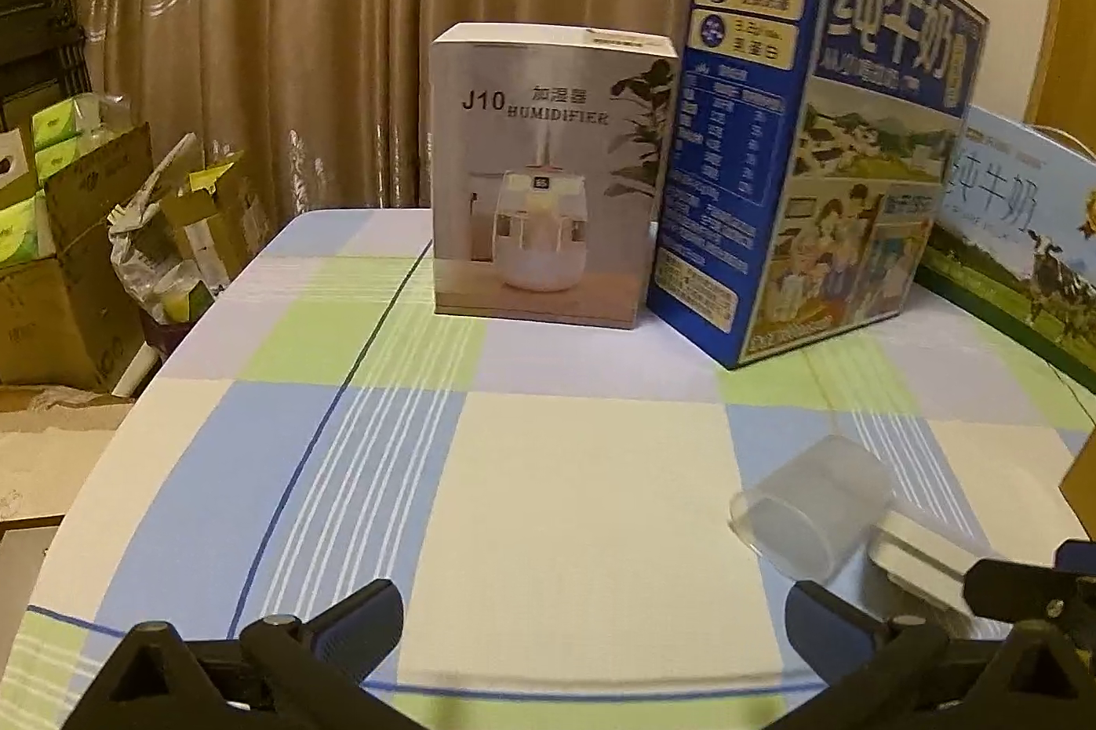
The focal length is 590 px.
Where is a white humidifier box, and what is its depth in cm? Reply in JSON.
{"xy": [539, 220], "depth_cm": 32.4}
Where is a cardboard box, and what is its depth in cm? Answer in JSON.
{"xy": [827, 65], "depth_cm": 23.4}
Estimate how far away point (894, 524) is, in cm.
20.9
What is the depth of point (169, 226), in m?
0.716
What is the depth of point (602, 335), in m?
0.365
